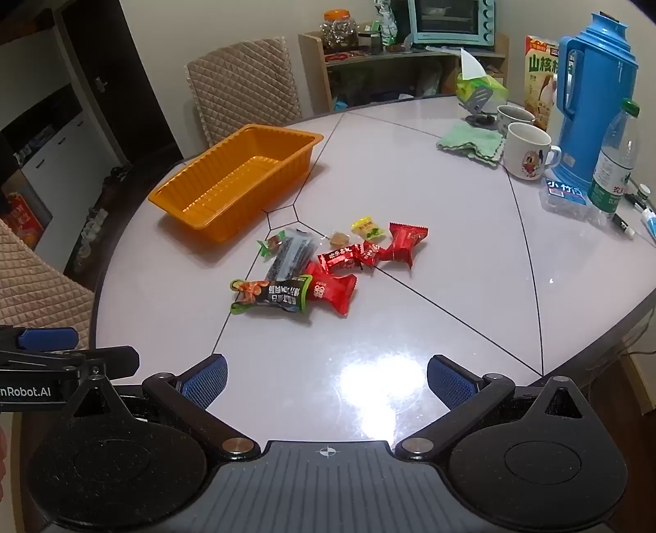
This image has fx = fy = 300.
Question: Find the depth of the table at [431, 308]. Give it in centimeters. Round it.
Answer: 34 cm

Question: I'd like the distance from the camera to pixel [325, 243]. Give it in centimeters. Round it.
Answer: 42 cm

Question: please estimate depth for pixel [387, 363]
Give it in centimeters. Round it.
Answer: 31 cm

Question: Along the viewing direction, how far away is pixel [243, 165] (centimeters)? Round it.
Answer: 60 cm

Question: How far would I have to move to get from the table at [431, 308] to pixel [73, 313] in a straight line (centimeters)? Round it.
Answer: 108 cm

Question: Estimate the true distance between pixel [243, 165] and pixel [271, 381]. Give it in centimeters. Round it.
Answer: 47 cm

Question: Estimate the distance that separates pixel [150, 175] and pixel [387, 363]. Give it in centimeters. Round it.
Answer: 282 cm

Question: How far does pixel [330, 124] lie from the point of view of this shot (centimeters)? Round it.
Answer: 66 cm

